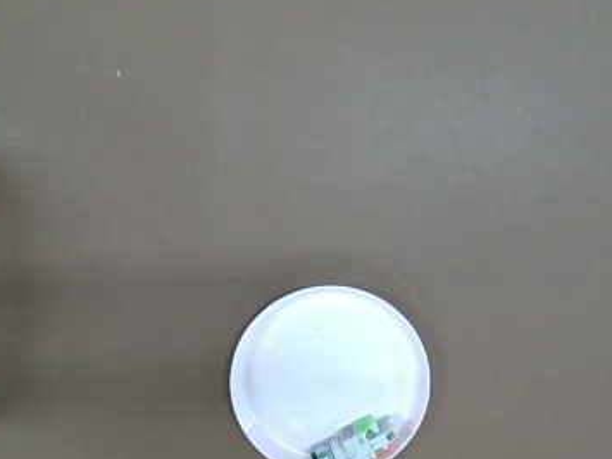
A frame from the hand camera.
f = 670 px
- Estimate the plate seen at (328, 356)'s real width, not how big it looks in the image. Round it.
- ~0.18 m
